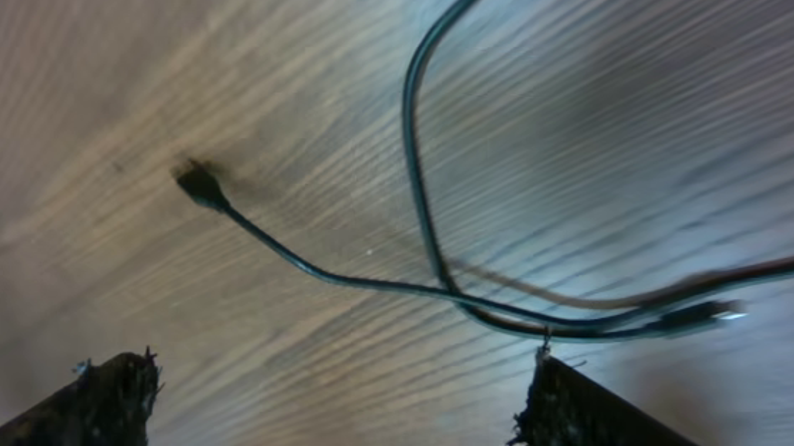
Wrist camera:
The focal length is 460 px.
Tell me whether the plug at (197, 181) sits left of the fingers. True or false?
true
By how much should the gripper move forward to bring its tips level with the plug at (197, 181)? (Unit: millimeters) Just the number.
179
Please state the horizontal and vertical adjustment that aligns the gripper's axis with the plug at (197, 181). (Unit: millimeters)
left 88 / down 25
